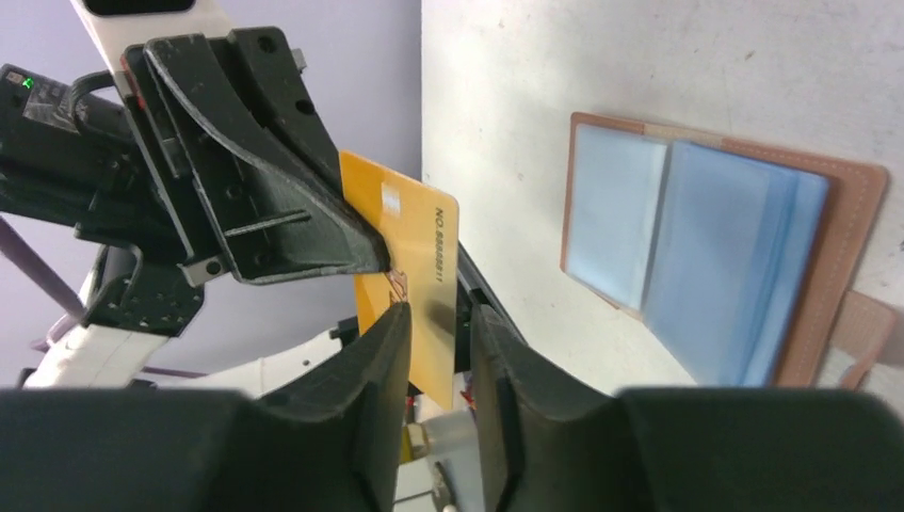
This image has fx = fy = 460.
### For this frame, decide whether the end effector is aligned with the gold card to within 2 cm.
no

### If the hand keeps moving straight where it points, how far until the fingertips are level with the gold card, in centimetres? Number only.
1.7

